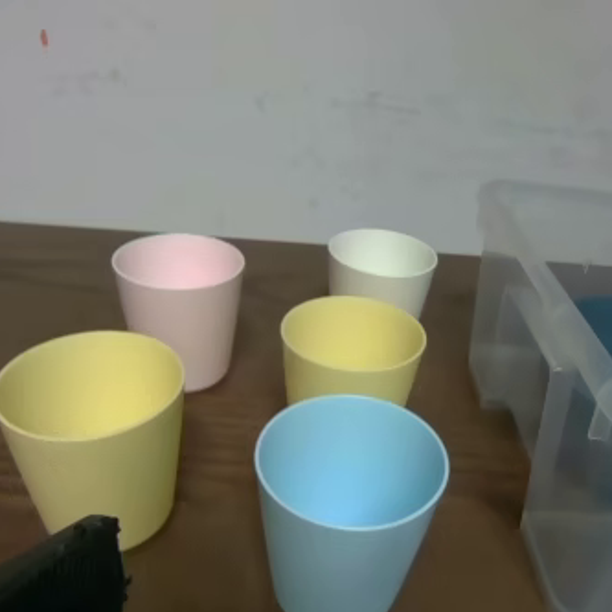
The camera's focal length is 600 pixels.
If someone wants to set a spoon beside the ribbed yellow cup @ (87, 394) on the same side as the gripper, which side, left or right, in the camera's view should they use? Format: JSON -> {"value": "right"}
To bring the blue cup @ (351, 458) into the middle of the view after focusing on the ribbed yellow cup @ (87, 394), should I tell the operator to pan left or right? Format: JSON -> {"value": "right"}
